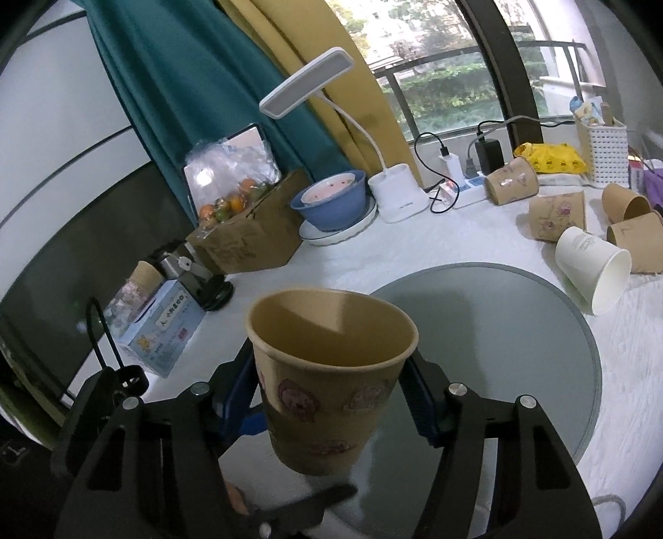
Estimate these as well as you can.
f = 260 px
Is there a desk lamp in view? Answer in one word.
Yes
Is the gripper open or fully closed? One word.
Open
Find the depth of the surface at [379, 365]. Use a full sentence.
The surface at [379, 365] is at a depth of 7.4 centimetres.
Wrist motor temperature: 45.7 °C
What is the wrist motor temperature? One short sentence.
The wrist motor temperature is 45.7 °C.
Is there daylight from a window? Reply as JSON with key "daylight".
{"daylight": true}
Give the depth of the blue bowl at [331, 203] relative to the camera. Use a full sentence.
The depth at the blue bowl at [331, 203] is 44.6 centimetres.
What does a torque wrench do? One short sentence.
It tightens a fastener to a chosen torque.
